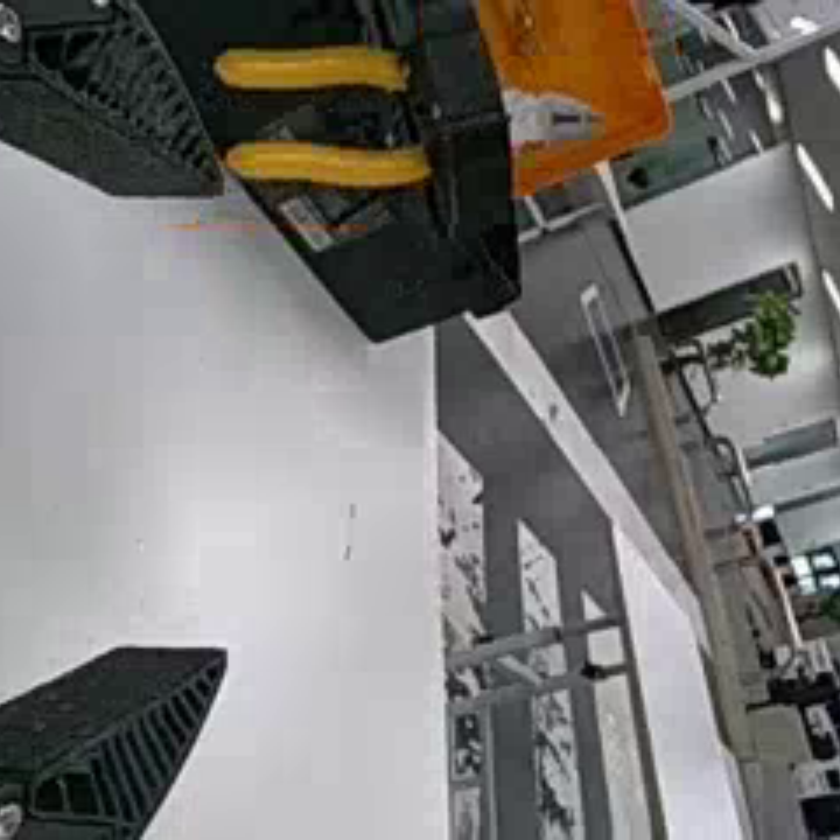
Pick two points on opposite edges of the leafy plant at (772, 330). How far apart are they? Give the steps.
Real span ~ 98.4 cm
Endpoints: (736, 370), (793, 309)
Span in pixels = sqrt((793 - 736)**2 + (370 - 309)**2) = 83 px
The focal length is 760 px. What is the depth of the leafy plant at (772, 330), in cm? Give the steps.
Depth = focal length * real span / span in pixels = 760 * 98.4 / 83 = 901.0 cm
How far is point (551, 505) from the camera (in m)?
3.667
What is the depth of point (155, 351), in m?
0.448
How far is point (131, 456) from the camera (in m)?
0.403
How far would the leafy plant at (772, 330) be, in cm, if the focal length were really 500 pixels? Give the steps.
Depth = focal length * real span / span in pixels = 500 * 98.4 / 83 = 592.8 cm
